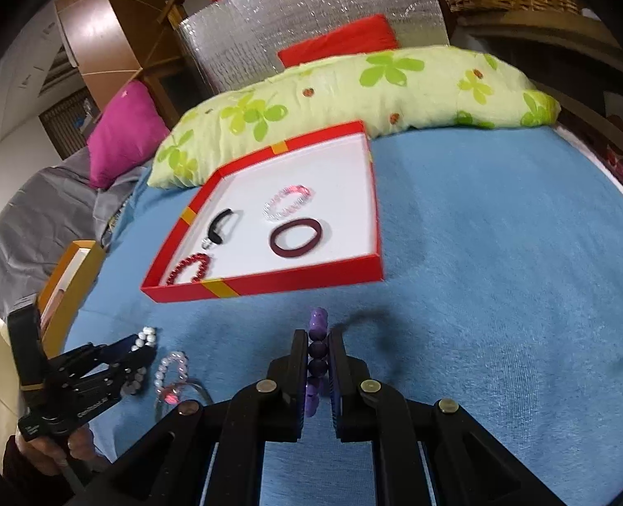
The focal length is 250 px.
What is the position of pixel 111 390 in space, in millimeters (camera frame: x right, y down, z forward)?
(-165, 108, 135)

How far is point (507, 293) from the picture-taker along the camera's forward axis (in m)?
0.13

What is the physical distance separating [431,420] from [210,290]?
0.21m

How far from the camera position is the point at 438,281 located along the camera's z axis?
16.2cm

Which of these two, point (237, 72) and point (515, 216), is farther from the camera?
point (237, 72)

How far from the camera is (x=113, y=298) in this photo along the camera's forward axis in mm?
331

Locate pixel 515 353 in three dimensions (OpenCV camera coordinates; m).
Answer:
(0.123, 0.058, 0.106)

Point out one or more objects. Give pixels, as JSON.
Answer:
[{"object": "purple bead bracelet", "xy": [318, 322]}]

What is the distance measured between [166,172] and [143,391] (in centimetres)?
43.4

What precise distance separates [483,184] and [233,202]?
0.32 m

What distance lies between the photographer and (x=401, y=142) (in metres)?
0.32

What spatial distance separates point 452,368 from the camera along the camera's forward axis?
119mm

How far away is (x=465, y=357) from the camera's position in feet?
0.39

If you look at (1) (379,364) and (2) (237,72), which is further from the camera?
(2) (237,72)

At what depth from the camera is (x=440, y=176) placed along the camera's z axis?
0.794 feet

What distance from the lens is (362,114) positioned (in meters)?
0.33

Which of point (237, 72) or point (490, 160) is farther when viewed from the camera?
point (237, 72)

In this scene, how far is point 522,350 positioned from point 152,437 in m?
0.18
